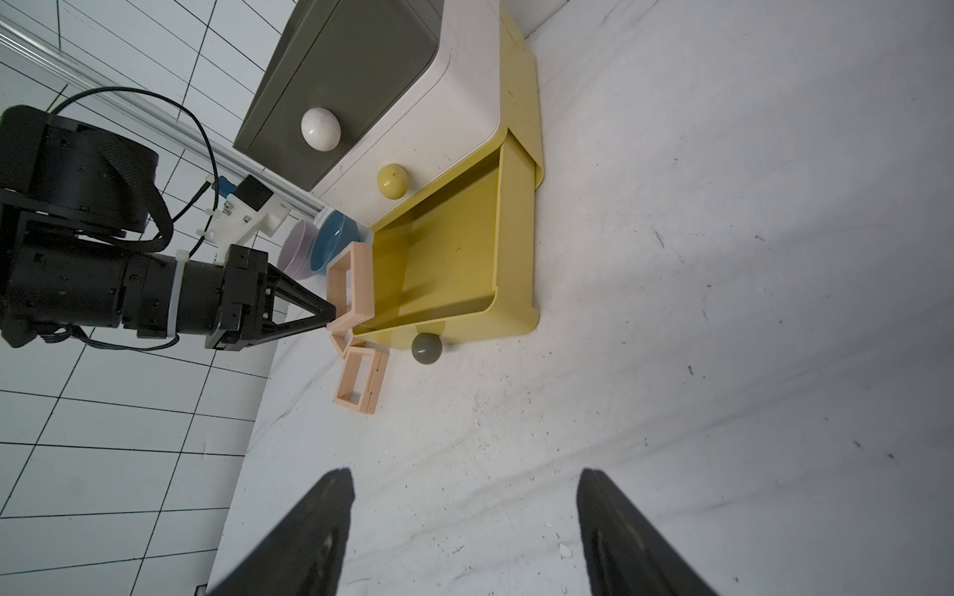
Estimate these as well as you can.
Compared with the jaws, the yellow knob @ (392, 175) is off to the left.
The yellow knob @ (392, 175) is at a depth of 12 inches.
